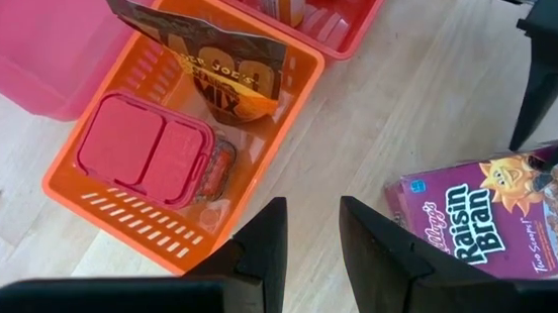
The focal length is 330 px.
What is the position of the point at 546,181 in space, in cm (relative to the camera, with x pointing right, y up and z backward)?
(16.1, -1.5, -19.5)

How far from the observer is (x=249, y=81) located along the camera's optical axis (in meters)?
0.16

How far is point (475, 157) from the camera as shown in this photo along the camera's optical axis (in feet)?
0.79

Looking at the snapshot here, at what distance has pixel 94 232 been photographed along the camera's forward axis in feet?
0.81

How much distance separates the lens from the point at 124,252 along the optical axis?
24.3cm

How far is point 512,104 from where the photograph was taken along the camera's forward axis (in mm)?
242

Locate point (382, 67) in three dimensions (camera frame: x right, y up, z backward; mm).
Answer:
(79, 69, -249)

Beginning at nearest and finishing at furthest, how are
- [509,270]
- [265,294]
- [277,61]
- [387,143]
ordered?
1. [265,294]
2. [277,61]
3. [509,270]
4. [387,143]

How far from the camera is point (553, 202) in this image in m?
0.19

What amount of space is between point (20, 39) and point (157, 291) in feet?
1.04

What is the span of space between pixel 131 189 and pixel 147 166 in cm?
1.4

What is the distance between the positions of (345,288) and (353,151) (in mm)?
98

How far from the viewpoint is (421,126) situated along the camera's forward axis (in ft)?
0.80

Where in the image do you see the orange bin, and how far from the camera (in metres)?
(107, 205), 0.208 metres

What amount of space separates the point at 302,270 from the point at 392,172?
0.318ft

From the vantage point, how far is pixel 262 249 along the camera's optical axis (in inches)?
2.75

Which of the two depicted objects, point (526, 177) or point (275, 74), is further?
point (526, 177)

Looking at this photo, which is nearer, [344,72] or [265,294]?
[265,294]
